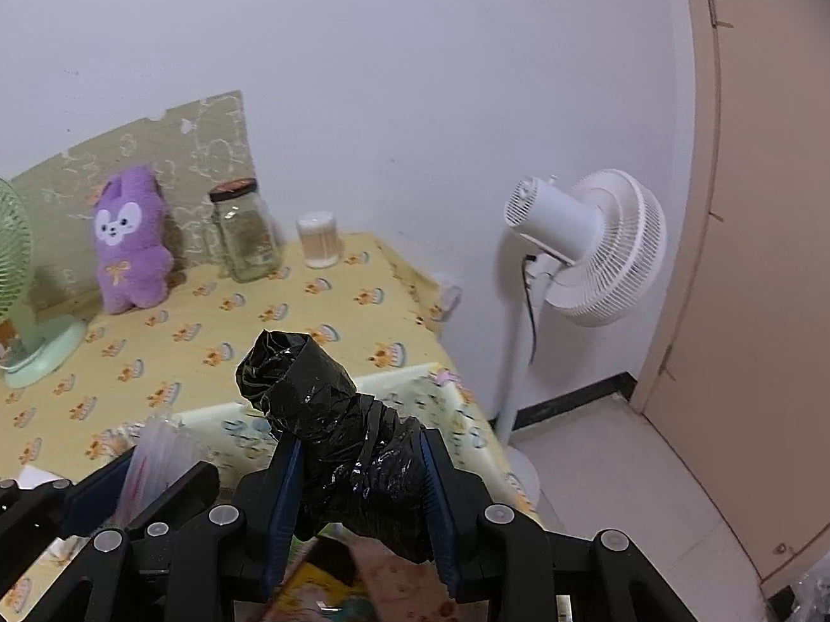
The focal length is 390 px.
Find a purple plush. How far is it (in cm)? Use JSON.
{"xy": [135, 265], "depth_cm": 49.9}
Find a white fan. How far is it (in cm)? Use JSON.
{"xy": [600, 236], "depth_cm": 52.5}
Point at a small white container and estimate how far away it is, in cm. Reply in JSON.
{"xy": [319, 230], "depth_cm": 52.4}
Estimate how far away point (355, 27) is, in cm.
46.2
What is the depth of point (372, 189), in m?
0.63
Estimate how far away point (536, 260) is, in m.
0.60
